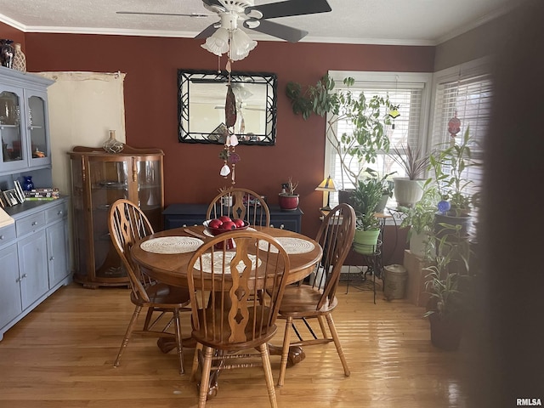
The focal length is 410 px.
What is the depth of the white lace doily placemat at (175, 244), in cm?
234.8
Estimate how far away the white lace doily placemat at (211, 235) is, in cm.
229.5
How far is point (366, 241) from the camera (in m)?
3.350
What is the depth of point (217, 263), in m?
2.000
